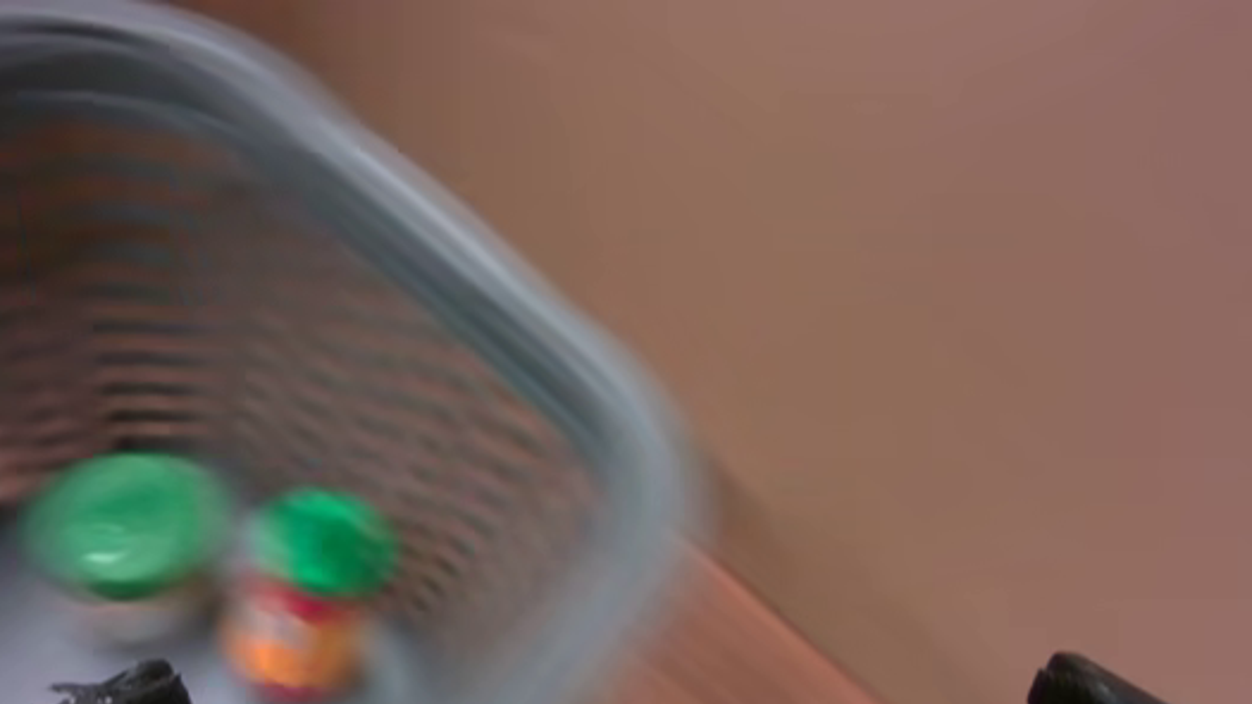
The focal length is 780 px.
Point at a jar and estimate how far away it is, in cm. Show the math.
Position in the image: (318, 564)
Endpoints: (238, 577), (371, 615)
Span in the image = sqrt((371 - 238)^2 + (615 - 577)^2) = 138 px
Real span ≈ 5.6 cm
Depth = focal length * real span / span in the image = 780 * 5.6 / 138 = 31.7 cm
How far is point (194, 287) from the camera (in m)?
0.358
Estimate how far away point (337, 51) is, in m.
0.536
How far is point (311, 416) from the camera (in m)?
0.380
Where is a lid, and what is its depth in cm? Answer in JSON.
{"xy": [127, 516], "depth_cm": 34.1}
